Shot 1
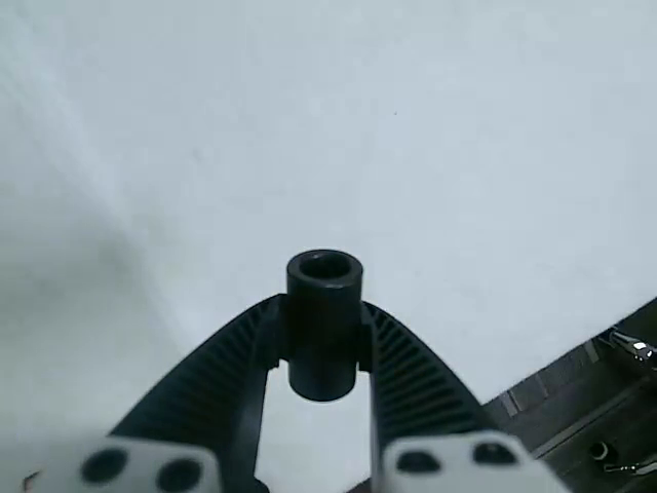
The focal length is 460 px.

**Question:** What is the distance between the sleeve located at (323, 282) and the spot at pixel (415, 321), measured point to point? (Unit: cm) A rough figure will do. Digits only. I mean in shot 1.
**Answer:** 14

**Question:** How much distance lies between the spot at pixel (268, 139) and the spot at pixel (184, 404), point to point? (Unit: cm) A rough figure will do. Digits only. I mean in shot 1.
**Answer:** 16

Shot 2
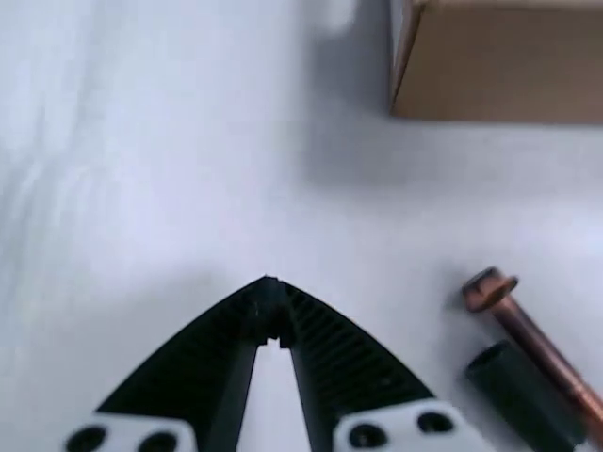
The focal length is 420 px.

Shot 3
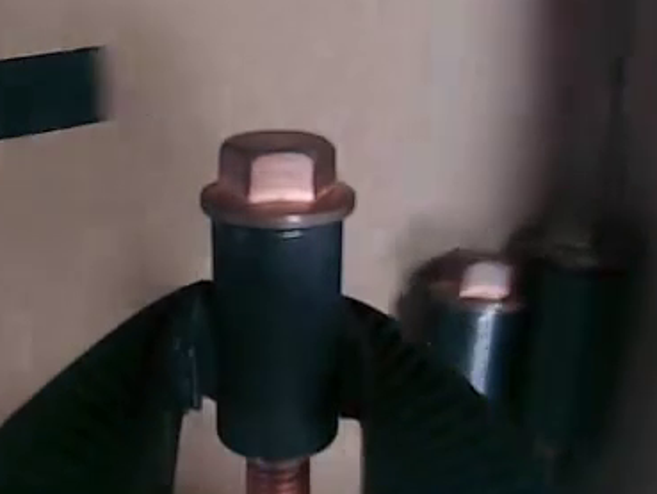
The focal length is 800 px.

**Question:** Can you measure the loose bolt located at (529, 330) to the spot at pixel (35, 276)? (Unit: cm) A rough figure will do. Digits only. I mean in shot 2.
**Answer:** 19

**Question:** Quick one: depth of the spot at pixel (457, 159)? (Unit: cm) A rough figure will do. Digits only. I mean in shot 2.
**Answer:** 19

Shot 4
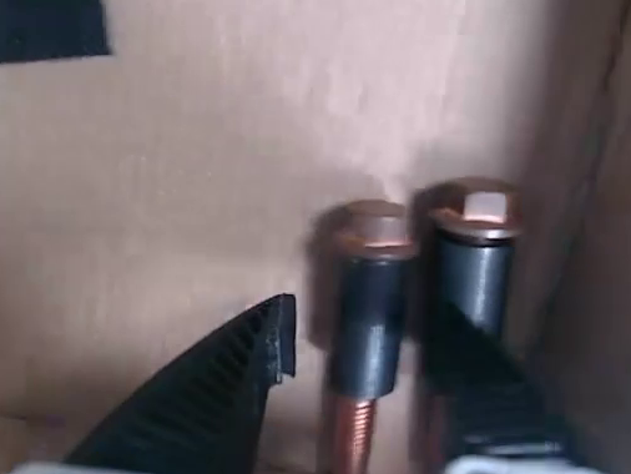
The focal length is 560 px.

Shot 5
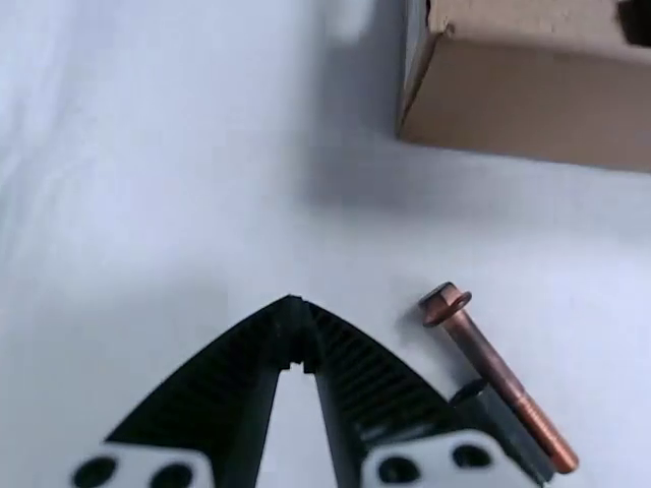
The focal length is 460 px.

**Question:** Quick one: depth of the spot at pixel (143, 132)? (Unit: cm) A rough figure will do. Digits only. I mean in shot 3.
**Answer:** 18

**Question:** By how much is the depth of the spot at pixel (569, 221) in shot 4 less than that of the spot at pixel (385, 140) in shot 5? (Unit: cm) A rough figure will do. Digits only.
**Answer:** 7

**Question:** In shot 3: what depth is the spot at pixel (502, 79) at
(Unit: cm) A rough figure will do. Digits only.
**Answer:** 17

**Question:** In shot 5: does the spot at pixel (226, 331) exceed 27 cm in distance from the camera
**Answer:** no

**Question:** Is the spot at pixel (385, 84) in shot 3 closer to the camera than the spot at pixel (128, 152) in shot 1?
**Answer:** yes

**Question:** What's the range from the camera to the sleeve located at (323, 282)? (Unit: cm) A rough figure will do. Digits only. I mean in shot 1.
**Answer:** 12

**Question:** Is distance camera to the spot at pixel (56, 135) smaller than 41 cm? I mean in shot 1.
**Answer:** yes

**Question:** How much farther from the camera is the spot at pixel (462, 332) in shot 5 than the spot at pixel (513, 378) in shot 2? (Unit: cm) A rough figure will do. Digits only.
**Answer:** 3

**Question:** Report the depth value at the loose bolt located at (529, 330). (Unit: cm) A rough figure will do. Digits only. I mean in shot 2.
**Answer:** 15

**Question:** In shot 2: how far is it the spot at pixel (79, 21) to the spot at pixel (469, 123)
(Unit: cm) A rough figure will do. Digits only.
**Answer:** 21

